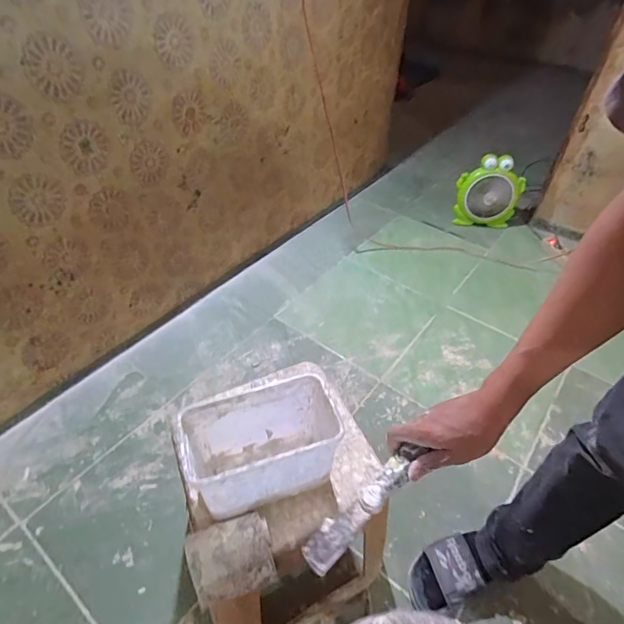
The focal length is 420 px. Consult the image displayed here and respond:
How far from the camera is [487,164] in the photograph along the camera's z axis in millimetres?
1644

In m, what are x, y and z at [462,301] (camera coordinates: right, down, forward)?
(0.522, -0.038, 1.445)

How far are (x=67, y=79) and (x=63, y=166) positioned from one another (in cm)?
16.7

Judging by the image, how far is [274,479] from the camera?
21.13 inches

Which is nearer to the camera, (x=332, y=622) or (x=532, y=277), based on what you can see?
(x=332, y=622)

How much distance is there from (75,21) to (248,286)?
843 millimetres

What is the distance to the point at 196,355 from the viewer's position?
125.4cm

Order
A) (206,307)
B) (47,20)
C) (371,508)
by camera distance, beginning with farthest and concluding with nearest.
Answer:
(206,307) > (47,20) > (371,508)

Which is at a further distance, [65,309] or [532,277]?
[532,277]

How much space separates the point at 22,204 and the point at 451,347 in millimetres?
1156

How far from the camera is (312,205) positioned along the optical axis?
5.702ft

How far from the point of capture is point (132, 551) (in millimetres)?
863

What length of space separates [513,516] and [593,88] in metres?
1.467

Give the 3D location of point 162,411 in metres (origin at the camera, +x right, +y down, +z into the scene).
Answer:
(-0.393, 0.263, 1.102)

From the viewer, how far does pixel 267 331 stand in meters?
1.313

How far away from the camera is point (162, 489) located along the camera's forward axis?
957 mm

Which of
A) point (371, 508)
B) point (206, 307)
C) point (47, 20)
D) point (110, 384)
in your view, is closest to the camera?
point (371, 508)

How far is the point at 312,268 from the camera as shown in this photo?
1566 mm

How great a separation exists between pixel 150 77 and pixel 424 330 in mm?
1007

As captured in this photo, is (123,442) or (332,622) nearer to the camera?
(332,622)

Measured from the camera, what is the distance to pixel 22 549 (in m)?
0.851

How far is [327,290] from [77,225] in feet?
2.613

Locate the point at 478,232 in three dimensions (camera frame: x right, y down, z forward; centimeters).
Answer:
(68.2, -32.4, 171.2)
